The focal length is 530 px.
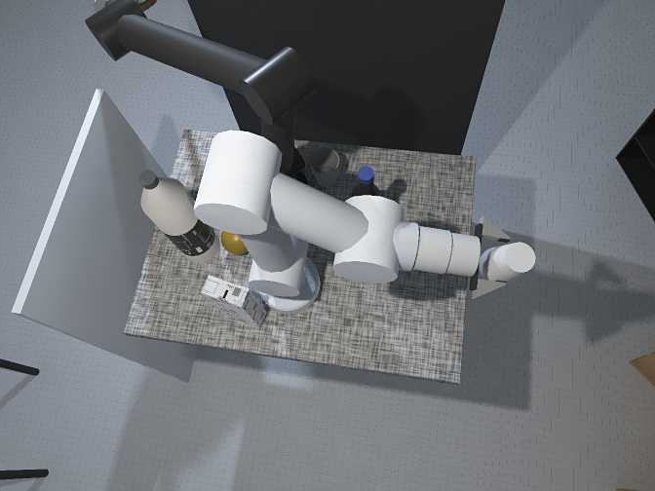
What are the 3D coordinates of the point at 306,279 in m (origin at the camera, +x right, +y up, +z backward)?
(-0.044, -0.071, -1.129)

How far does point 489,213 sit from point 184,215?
1.503 metres

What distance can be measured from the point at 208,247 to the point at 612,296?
1604 mm

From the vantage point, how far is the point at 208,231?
113.0cm

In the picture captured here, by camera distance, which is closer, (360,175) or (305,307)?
(360,175)

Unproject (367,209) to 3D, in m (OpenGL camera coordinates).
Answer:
(0.061, 0.054, -0.810)

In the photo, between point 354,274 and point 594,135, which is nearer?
point 354,274

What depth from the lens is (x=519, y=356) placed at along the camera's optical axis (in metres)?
1.969

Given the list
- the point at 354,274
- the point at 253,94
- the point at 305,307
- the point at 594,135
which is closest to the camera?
the point at 253,94

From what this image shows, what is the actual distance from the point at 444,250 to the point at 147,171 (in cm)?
52.6

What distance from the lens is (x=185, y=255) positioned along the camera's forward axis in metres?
1.178

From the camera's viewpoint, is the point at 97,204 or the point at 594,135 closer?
the point at 97,204

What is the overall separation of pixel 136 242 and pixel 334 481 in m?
1.068

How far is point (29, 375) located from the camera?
2088mm

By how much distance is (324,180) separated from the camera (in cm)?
120.9

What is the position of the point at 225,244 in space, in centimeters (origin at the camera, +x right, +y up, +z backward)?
(-22.0, 0.3, -115.2)

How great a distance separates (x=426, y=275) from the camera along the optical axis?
1.148 meters

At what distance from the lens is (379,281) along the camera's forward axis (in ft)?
2.793

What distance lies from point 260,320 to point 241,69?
53.2 centimetres

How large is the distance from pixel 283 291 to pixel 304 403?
1.070 meters

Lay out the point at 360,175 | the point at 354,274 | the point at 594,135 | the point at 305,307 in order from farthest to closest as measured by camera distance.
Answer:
the point at 594,135 → the point at 305,307 → the point at 360,175 → the point at 354,274

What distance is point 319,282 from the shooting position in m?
1.137

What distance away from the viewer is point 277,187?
72.6 cm
